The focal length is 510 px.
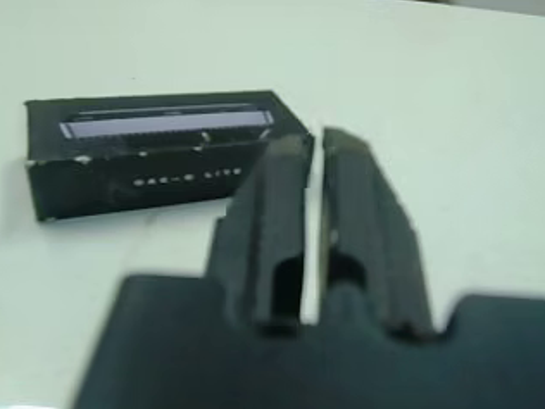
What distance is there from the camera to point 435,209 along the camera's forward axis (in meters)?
0.225

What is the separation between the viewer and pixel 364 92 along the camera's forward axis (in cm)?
33.4

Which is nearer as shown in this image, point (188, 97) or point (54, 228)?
point (54, 228)

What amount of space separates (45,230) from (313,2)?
16.65 inches

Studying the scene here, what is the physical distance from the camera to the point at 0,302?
0.521 ft

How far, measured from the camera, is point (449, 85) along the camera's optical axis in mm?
364

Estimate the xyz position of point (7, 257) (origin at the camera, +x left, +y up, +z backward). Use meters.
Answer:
(0.087, -0.017, -0.174)

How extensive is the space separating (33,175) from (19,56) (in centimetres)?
17.7

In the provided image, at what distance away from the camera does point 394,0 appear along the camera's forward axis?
0.584 m

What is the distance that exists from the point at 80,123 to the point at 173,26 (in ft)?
0.747

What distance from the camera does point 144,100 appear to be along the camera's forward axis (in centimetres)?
22.5

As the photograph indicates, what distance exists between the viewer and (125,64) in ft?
1.076

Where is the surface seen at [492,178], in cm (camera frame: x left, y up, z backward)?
(-11.3, 1.3, -25.4)

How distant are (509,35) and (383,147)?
34.3cm

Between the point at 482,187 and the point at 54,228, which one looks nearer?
the point at 54,228

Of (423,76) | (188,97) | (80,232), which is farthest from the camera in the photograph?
(423,76)

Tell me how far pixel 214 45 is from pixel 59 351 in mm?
279

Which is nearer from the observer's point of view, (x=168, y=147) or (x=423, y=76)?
(x=168, y=147)

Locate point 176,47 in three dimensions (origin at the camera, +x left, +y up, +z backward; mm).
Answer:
(68, 113, -366)

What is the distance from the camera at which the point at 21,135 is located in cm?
24.1

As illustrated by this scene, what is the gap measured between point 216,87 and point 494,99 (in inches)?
7.73

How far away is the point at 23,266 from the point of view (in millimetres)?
171

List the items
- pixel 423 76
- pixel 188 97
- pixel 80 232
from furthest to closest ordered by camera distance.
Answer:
pixel 423 76 > pixel 188 97 > pixel 80 232
